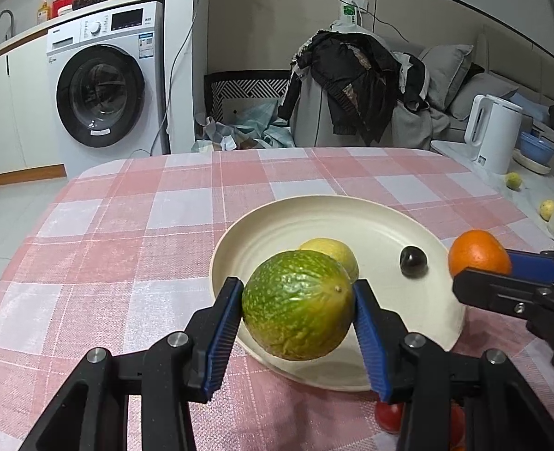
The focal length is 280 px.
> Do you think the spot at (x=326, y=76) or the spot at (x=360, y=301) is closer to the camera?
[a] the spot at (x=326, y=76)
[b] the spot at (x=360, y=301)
b
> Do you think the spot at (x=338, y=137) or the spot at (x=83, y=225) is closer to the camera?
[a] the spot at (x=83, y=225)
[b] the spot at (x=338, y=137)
a
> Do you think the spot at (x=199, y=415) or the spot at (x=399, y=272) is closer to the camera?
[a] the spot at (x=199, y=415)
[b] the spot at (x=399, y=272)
a
